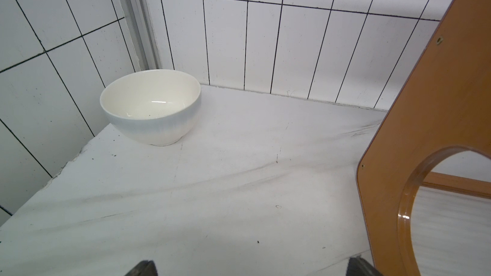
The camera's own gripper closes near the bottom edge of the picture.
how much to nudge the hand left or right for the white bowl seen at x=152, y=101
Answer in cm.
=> left: 15
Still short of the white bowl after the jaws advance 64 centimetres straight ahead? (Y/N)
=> N
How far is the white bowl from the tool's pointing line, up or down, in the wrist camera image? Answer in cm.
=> up: 1
